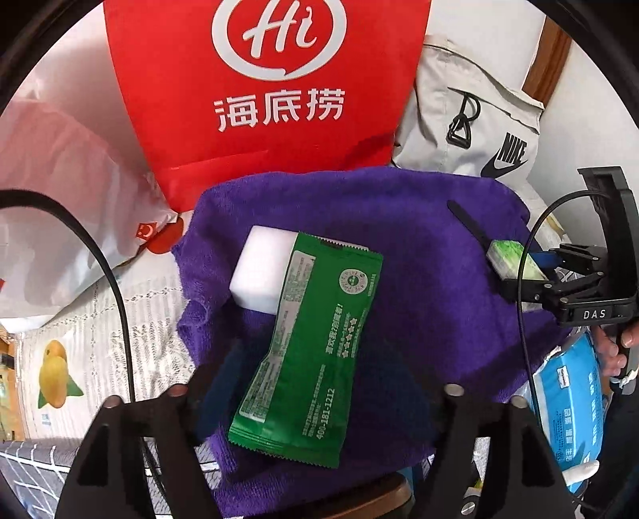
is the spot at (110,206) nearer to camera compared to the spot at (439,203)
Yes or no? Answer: yes
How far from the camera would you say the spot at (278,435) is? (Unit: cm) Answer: 10.0cm
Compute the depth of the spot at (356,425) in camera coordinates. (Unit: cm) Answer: 12.8cm
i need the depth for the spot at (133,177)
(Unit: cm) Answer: 16.2cm
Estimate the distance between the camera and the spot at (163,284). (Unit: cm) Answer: 17.0cm
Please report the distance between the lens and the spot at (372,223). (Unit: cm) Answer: 21.0cm
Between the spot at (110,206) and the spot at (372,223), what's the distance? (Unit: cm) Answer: 22.5cm
